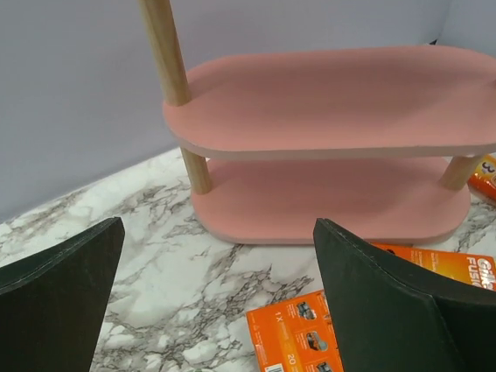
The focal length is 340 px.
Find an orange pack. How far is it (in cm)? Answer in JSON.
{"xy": [293, 334], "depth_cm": 36.4}
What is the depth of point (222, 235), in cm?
47.7
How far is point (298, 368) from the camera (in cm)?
34.9
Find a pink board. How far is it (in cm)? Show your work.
Pixel: (388, 200)
Edge pixels: (193, 203), (470, 200)
Apparent size = sqrt((470 - 193)^2 + (203 - 200)^2) = 277 px
Actual size ≈ 38.5 cm
Depth = focal length * actual size / apparent size = 340 * 38.5 / 277 = 47.3 cm
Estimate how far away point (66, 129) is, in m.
0.511
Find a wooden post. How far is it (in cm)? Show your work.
Pixel: (458, 172)
Edge pixels: (449, 163), (470, 175)
Apparent size = sqrt((470 - 449)^2 + (175 - 163)^2) = 24 px
Actual size ≈ 3.1 cm
Depth = focal length * actual size / apparent size = 340 * 3.1 / 24 = 43.9 cm
